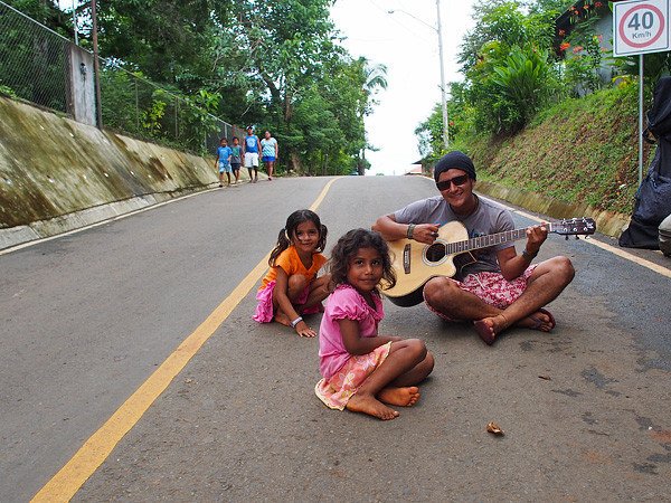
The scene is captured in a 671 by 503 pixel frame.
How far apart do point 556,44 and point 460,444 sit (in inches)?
975

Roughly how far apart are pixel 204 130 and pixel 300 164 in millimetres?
18842

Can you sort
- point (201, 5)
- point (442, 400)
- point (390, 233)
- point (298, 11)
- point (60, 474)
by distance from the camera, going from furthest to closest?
point (298, 11) > point (201, 5) > point (390, 233) > point (442, 400) > point (60, 474)

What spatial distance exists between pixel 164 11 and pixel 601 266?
1888cm

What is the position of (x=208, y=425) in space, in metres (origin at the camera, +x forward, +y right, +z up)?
(3.34, -0.62, -0.85)

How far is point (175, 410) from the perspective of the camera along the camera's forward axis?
352 cm

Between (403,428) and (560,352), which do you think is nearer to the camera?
(403,428)

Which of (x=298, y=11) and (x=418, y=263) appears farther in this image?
(x=298, y=11)

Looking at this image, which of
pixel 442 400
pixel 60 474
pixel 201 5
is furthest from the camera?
pixel 201 5

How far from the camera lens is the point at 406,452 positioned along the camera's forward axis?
3002 millimetres

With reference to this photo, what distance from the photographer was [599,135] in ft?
39.0

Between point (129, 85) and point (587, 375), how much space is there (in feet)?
54.1

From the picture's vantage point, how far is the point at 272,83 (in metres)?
36.8

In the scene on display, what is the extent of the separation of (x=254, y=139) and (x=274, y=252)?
21.3 metres

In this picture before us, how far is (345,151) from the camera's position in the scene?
5722 cm

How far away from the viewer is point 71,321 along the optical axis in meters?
5.31

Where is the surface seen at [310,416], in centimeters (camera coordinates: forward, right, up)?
(344, -13, -83)

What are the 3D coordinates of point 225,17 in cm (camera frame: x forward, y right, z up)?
(2370, -382, 812)

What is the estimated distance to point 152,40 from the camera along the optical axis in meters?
23.2

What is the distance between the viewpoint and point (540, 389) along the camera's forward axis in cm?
366

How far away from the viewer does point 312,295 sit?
519 centimetres

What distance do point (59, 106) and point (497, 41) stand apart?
38.5ft

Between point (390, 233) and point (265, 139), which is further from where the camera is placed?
point (265, 139)
